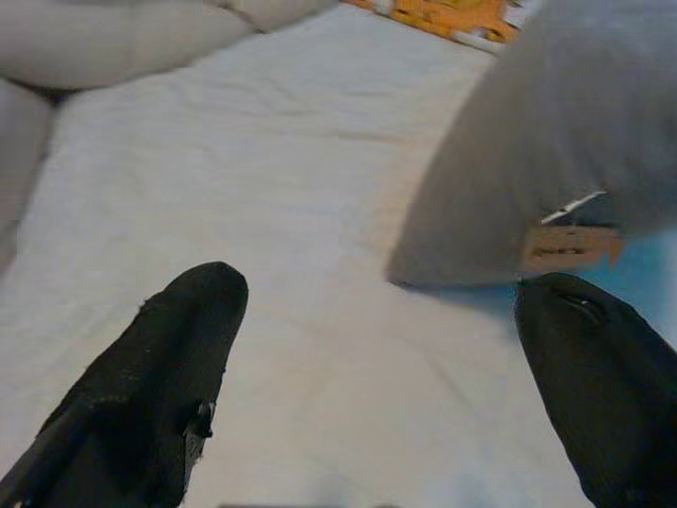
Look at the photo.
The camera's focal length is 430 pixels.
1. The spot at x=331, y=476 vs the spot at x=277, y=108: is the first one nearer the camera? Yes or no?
Yes
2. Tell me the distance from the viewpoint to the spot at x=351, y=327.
0.346 m
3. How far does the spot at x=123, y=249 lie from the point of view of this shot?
0.478 m
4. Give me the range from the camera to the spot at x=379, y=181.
0.480 m
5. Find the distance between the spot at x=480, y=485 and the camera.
0.252 m
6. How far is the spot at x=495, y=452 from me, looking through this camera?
0.263 m
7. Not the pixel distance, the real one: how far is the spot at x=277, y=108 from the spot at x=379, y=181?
0.275 m
